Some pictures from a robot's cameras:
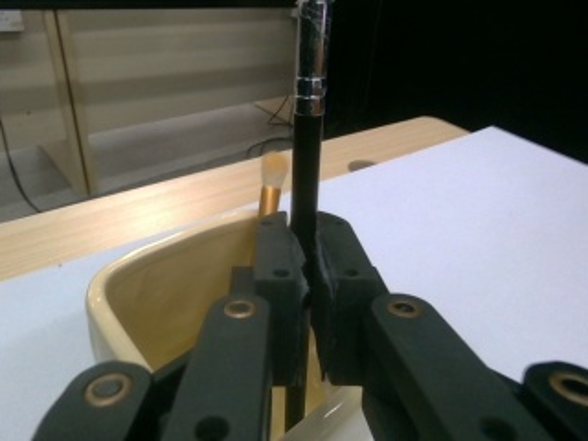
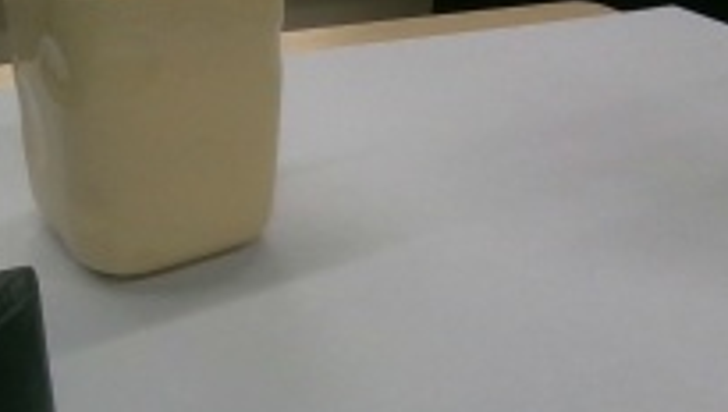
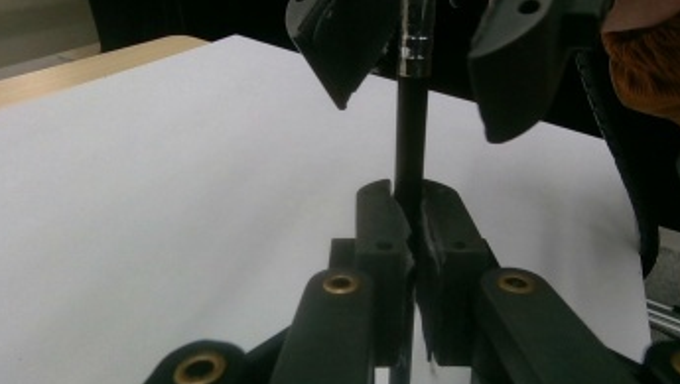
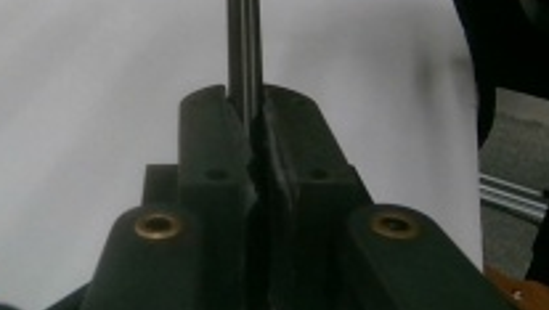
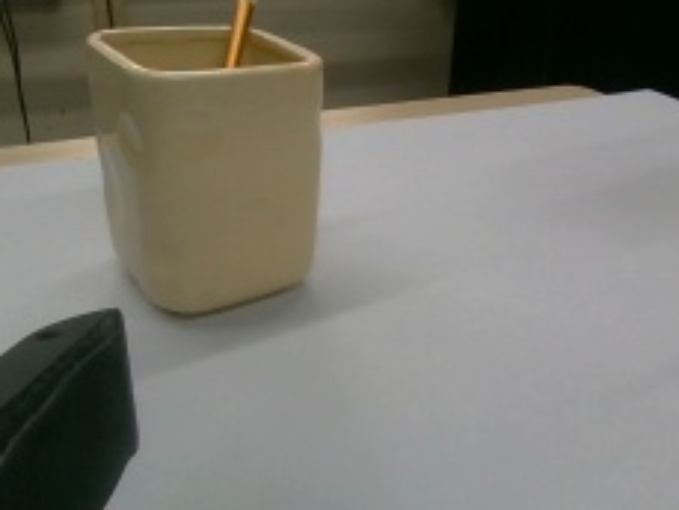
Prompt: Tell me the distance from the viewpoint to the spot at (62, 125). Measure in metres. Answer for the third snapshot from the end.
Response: 0.352 m

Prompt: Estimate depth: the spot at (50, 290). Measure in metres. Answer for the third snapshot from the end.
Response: 0.223 m

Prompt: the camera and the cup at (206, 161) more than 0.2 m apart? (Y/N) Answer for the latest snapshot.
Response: Y

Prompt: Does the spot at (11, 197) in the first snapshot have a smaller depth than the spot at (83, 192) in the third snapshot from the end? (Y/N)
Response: N

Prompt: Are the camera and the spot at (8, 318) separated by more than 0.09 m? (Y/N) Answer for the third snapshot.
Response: Y

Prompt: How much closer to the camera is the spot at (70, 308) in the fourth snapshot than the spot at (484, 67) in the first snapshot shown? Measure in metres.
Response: 1.042 m

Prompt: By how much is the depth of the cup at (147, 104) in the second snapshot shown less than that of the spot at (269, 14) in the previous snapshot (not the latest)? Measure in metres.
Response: 0.142 m

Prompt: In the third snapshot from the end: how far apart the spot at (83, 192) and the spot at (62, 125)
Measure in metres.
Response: 0.100 m

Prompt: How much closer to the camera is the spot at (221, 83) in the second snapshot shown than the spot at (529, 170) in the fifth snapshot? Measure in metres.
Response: 0.216 m

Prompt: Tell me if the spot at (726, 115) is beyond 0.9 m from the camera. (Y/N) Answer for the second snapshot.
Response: N

